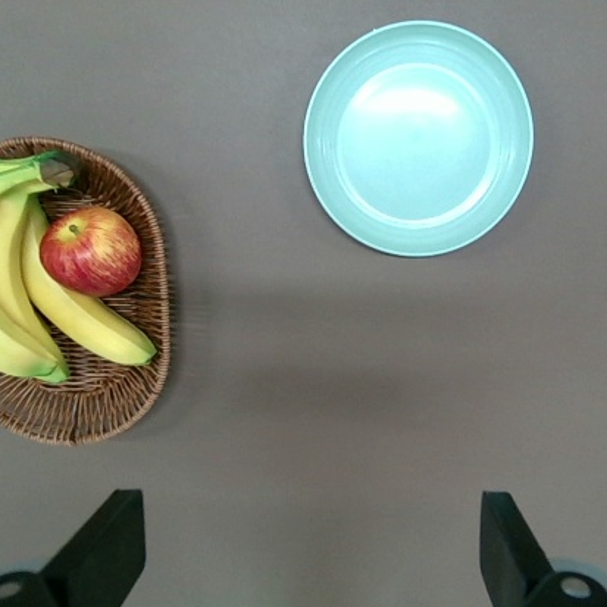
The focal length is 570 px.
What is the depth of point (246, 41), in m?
0.493
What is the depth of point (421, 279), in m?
0.535
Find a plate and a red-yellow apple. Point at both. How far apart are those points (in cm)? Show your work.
Plate: pixel (419, 134), depth ≈ 50.5 cm
Red-yellow apple: pixel (91, 252), depth ≈ 45.6 cm
Offset across the image ≈ 29.0 cm
Depth offset = 50.5 - 45.6 = 4.9 cm
Straight-line distance = sqrt(offset across the image^2 + depth offset^2) = sqrt(29.0^2 + 4.9^2) = 29.4 cm
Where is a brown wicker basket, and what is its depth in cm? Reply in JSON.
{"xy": [105, 396], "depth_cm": 54.2}
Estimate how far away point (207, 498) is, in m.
0.577
